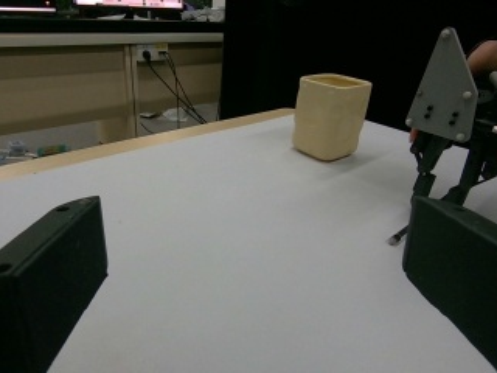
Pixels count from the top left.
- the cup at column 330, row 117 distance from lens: 46.5 cm
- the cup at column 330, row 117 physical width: 9.8 cm
